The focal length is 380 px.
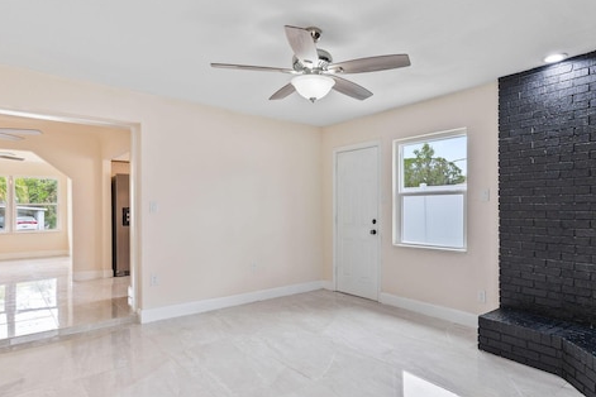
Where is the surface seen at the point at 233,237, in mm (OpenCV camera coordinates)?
(-799, 492, 4870)

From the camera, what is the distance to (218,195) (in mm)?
4751

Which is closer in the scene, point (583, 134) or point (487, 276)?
point (583, 134)

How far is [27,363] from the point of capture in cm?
322

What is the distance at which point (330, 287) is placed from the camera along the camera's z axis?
18.1 ft

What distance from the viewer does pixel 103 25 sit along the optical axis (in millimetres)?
2661

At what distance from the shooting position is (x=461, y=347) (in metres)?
3.18

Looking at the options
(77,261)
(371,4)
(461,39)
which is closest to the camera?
(371,4)

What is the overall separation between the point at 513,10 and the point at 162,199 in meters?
3.72

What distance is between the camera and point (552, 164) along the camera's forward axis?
10.0 ft

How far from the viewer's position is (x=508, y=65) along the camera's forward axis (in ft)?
10.2

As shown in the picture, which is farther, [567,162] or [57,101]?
[57,101]

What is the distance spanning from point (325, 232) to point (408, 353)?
8.89 ft

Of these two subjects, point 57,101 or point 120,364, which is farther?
point 57,101

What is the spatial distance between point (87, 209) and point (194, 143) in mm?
3089

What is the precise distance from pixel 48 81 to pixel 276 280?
333 cm

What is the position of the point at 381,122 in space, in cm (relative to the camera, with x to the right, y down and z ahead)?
(109, -98, 477)

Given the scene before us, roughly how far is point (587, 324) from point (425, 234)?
1.78 meters

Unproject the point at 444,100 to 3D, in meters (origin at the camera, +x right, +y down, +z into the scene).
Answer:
(1.62, -1.07, 4.00)

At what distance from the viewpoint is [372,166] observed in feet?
16.1

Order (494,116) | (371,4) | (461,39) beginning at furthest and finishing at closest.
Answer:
1. (494,116)
2. (461,39)
3. (371,4)

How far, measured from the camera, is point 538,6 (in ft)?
7.19

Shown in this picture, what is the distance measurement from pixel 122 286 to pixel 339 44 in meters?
4.84
